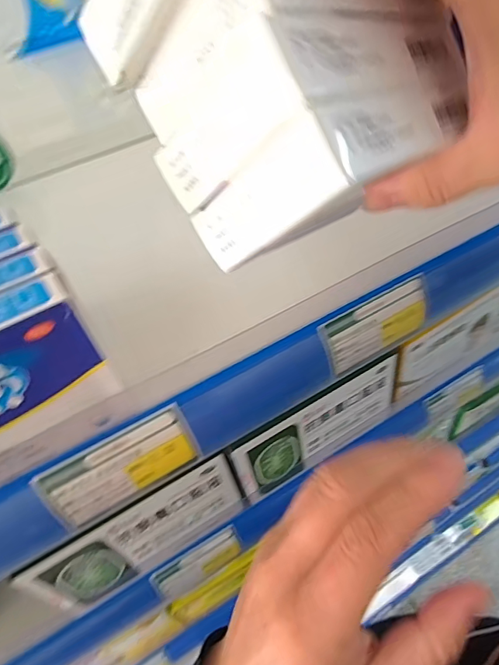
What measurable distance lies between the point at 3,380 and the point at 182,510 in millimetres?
179

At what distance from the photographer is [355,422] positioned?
0.37 metres

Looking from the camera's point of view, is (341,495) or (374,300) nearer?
(341,495)

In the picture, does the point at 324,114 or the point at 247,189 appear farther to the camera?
the point at 247,189

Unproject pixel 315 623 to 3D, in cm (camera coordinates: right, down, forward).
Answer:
(2.3, 10.1, 14.2)

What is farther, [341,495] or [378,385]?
[378,385]

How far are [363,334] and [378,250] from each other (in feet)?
0.26

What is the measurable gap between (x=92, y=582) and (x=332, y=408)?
0.694ft

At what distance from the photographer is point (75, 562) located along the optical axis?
28.7cm

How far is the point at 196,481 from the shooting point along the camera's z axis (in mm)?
301

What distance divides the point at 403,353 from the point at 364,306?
0.392ft

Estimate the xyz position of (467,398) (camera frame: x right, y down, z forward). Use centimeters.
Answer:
(22.0, 6.8, 43.1)

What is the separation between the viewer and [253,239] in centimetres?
17.6

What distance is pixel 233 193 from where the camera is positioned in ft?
0.57

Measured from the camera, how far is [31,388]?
18.5cm

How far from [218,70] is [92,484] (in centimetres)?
17.8

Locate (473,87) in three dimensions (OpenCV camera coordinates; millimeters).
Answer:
(86, -91, 181)

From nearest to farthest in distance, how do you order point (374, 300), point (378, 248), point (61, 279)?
point (61, 279) < point (374, 300) < point (378, 248)

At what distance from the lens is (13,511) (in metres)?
0.21

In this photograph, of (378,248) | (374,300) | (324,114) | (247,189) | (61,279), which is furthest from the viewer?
(378,248)

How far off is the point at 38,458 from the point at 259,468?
0.549ft

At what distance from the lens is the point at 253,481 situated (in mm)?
337

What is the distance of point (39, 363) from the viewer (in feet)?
0.59
